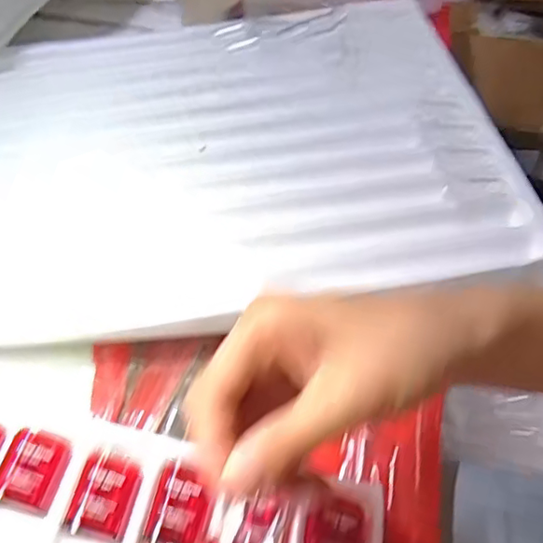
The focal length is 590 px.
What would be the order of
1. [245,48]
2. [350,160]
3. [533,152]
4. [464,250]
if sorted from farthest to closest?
[533,152] > [245,48] > [350,160] > [464,250]

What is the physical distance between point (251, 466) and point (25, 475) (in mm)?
156

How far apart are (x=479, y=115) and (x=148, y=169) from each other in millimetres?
240

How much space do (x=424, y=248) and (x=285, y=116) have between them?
5.82 inches

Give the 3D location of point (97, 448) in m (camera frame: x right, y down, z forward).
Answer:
(-0.097, 0.099, 0.328)

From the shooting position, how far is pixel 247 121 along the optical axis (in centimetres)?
44.4

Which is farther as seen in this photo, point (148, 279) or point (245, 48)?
point (245, 48)

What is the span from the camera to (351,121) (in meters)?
0.433

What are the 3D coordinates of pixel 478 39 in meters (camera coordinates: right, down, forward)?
(0.395, -0.443, 1.143)

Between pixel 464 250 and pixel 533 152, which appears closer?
pixel 464 250

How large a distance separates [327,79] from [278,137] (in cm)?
6.7

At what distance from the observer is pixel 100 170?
0.434 m

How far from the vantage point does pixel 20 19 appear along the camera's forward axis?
643 millimetres

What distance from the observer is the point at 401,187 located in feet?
1.306

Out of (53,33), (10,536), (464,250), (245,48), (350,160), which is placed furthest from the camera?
(53,33)

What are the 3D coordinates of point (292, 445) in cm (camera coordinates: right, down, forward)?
(0.8, 6.4, 21.7)

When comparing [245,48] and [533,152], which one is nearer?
[245,48]

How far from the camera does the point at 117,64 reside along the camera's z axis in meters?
0.491

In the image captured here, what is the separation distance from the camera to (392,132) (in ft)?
1.392

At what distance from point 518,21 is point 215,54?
3.206 feet

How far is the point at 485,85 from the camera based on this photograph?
1.257 m

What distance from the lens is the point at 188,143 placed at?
435 millimetres

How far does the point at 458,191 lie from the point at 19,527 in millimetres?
328
